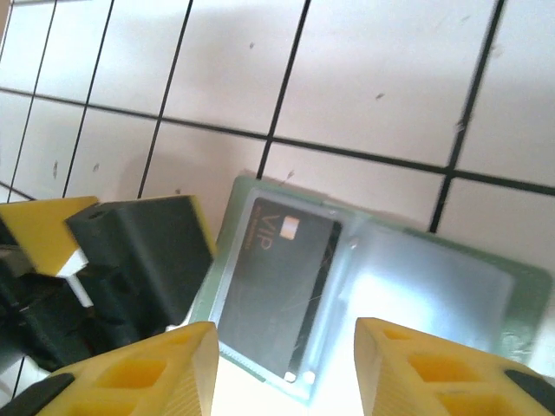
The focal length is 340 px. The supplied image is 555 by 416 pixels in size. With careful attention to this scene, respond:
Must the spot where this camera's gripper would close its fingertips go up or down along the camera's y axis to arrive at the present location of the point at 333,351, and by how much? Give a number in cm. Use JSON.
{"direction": "down", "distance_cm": 3.4}

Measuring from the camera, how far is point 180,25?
9.92 inches

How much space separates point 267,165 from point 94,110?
7.49 inches

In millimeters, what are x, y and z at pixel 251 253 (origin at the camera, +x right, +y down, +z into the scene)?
(-15, 24, 193)

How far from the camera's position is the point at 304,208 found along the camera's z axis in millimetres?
180

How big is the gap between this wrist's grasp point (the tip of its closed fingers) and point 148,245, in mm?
71

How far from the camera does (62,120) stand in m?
0.320

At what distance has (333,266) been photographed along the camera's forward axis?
169 mm

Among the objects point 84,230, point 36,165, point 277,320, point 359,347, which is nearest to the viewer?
point 359,347

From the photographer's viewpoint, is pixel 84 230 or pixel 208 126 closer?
pixel 84 230

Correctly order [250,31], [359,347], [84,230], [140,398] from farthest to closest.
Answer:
[250,31] > [84,230] > [359,347] > [140,398]

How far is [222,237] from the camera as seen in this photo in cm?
20.8

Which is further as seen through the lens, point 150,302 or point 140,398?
point 150,302

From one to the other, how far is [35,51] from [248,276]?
359mm

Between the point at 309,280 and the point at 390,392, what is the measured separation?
10.9 centimetres

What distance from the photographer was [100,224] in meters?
0.123

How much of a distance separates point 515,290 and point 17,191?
42.5 centimetres

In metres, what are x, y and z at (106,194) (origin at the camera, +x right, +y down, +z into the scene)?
(-0.138, -0.014, 0.276)

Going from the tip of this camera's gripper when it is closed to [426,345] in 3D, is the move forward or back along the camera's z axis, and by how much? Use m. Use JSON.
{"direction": "back", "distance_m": 0.021}

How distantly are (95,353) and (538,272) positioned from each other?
7.20 inches

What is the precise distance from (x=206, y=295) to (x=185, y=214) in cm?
7.1

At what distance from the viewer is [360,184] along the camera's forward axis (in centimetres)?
17.4

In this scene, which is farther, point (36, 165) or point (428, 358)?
point (36, 165)

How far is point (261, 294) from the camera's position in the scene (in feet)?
0.615

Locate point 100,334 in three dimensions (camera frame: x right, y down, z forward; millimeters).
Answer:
(-73, 51, 140)

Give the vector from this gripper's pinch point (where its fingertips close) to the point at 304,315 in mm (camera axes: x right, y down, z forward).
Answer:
(12, 18, 81)

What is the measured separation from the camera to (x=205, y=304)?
20.6cm
